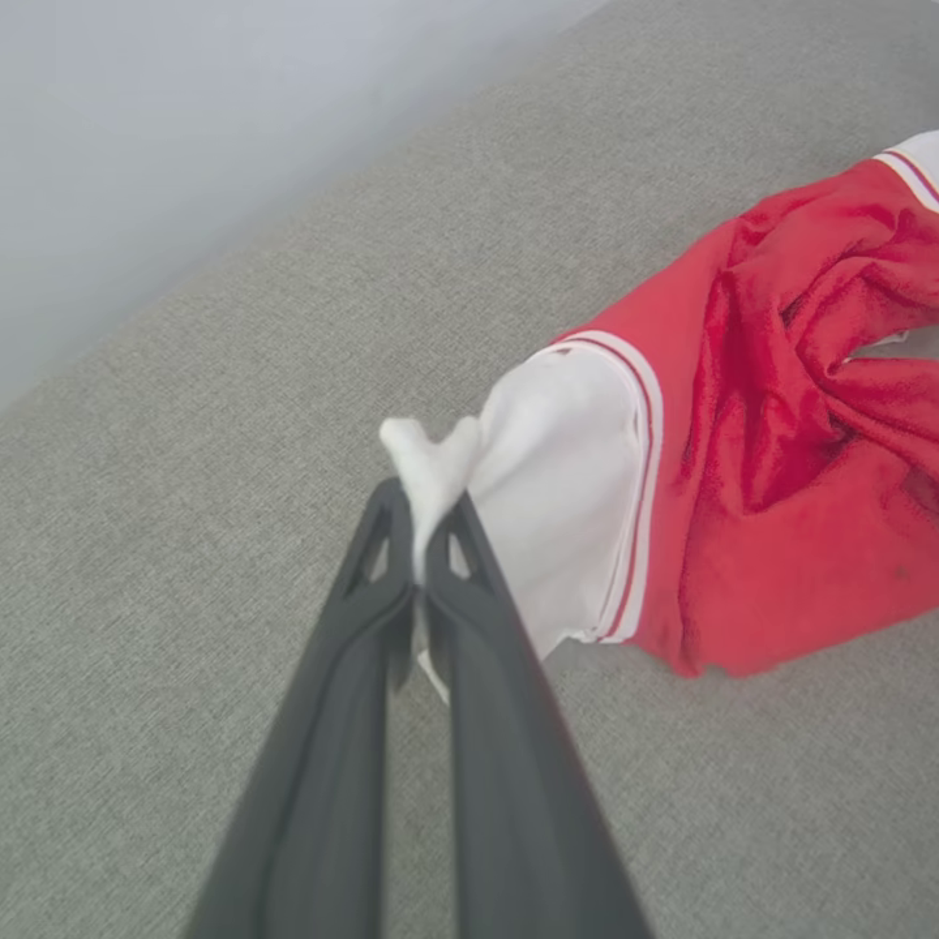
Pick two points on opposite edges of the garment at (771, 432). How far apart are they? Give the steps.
Real span ≈ 16.7 cm
Opposite edges: (694, 245), (855, 635)
Apparent span = √((855 - 694)² + (635 - 245)²) = 422 px
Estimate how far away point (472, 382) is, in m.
0.295
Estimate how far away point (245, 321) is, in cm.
33.2
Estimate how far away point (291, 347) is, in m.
0.318
